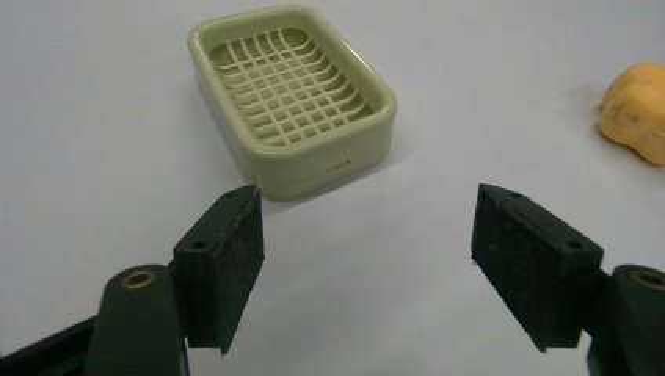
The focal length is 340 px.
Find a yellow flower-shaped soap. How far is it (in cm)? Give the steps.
Pixel: (631, 122)
Opposite edges: (632, 66), (632, 146)
Apparent size = 146 - 66 = 80 px
Physical size ≈ 5.0 cm
Distance from the camera = focal length × physical size / apparent size = 340 × 5.0 / 80 = 21.2 cm
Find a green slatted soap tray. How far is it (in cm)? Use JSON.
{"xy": [303, 104], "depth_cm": 19.3}
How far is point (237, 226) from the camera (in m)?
0.079
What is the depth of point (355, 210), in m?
0.173
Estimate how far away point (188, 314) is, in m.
0.070
